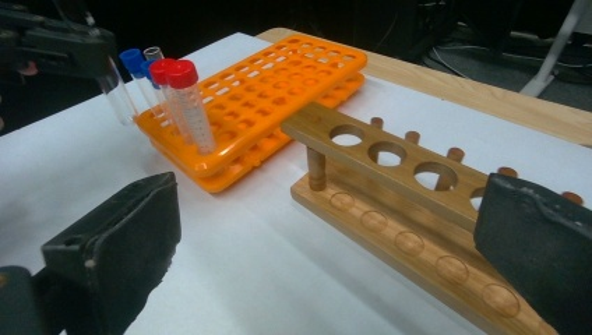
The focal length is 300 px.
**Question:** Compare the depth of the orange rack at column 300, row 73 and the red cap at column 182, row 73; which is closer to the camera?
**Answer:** red cap

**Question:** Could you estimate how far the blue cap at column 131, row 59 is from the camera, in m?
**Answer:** 0.241

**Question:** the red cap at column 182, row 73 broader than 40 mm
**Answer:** no

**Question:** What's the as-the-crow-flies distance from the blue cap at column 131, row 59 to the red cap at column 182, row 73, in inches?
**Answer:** 2.9

